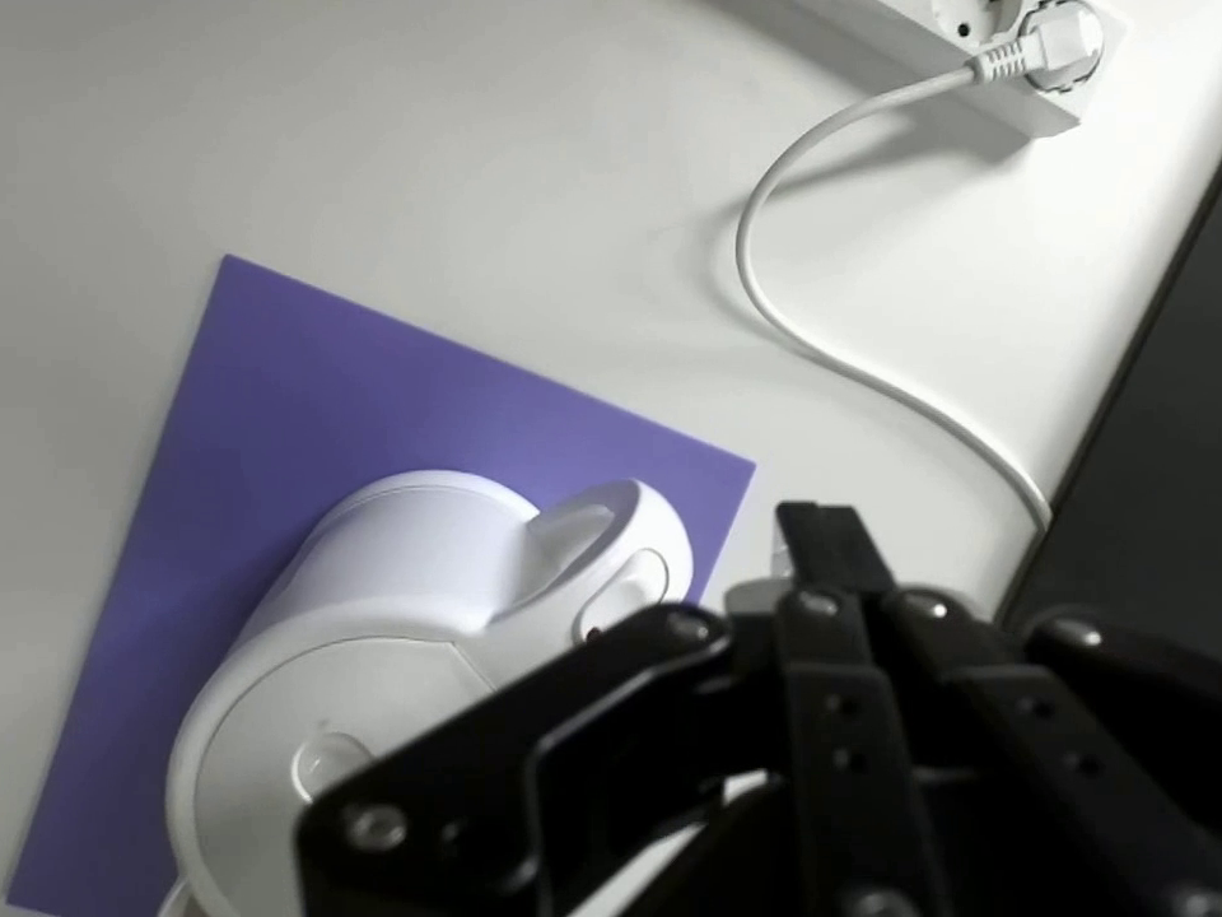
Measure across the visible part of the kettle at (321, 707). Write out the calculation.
True span: about 19.4 cm
Edges: (169, 835), (583, 490)
Span in the image = sqrt((583 - 169)^2 + (835 - 490)^2) = 539 px
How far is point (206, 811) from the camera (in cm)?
26.2
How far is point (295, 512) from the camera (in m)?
0.429
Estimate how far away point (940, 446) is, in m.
0.464
